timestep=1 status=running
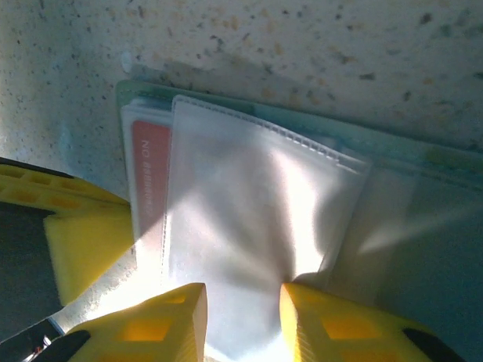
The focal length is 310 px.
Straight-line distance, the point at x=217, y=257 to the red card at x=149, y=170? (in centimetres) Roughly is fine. Roughly 4cm.
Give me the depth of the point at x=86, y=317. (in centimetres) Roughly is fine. Roughly 25cm.
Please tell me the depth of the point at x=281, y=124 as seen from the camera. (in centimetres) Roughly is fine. Roughly 8cm.
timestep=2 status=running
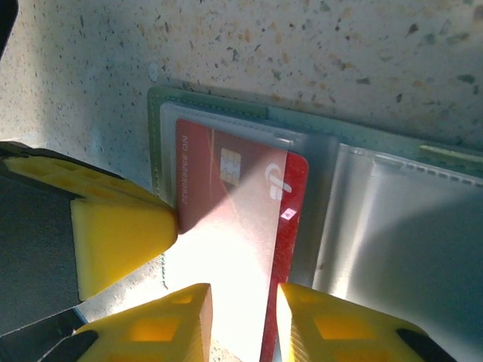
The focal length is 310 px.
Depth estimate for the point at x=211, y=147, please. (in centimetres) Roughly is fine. Roughly 10cm.
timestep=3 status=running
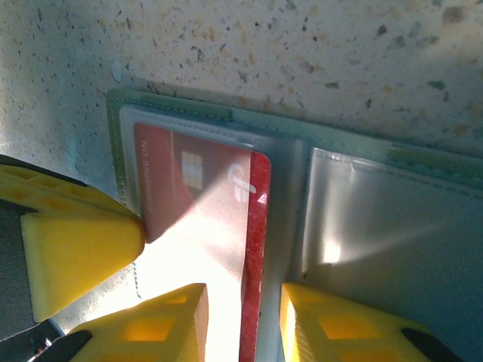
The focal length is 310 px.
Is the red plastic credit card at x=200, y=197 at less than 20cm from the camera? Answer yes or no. Yes.
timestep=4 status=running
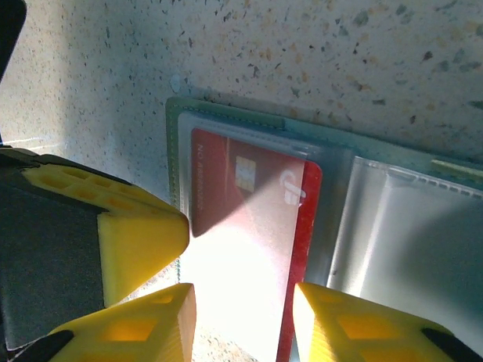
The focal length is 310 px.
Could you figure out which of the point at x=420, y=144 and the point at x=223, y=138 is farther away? The point at x=223, y=138.
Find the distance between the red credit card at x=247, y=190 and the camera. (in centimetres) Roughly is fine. Roughly 11cm.
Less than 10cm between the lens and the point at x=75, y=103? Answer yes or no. No.
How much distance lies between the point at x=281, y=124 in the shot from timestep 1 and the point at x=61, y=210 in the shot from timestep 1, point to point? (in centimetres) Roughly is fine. Roughly 8cm.
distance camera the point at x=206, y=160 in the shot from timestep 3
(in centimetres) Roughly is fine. Roughly 9cm.
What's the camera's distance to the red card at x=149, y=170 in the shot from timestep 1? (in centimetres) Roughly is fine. Roughly 11cm.
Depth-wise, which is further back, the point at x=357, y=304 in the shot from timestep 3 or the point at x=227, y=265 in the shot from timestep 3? The point at x=227, y=265 in the shot from timestep 3.
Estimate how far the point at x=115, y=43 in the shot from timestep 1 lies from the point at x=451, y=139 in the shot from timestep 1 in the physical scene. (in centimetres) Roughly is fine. Roughly 11cm.
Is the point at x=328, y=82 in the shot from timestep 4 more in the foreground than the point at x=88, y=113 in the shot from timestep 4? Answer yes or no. Yes.
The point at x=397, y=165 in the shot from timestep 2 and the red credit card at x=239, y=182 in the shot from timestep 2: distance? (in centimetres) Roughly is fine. Roughly 5cm.
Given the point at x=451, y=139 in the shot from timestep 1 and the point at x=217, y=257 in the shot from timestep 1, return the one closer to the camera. The point at x=451, y=139 in the shot from timestep 1.
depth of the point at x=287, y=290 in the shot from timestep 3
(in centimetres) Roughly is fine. Roughly 8cm.
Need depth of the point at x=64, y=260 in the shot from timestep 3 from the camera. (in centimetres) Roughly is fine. Roughly 9cm.
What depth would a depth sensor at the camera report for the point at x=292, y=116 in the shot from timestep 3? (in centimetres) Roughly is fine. Roughly 8cm.
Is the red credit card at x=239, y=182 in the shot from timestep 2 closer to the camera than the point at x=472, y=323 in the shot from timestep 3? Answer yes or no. No.
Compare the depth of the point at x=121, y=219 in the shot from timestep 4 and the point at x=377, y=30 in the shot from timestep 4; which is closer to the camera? The point at x=377, y=30 in the shot from timestep 4.
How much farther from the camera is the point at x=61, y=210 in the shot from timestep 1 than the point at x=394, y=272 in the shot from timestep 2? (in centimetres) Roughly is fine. 3cm.
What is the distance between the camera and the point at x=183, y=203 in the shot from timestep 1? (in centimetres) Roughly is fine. Roughly 10cm.
